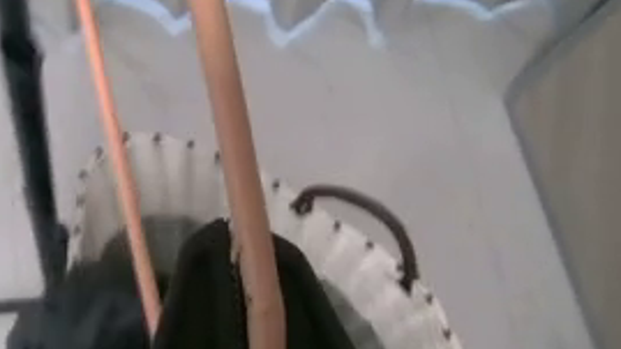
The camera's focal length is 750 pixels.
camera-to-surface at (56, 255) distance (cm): 71
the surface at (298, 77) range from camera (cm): 143
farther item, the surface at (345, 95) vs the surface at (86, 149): surface at (345, 95)
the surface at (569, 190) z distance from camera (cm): 138
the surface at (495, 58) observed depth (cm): 156
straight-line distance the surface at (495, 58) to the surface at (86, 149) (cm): 81
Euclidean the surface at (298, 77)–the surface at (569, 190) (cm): 51
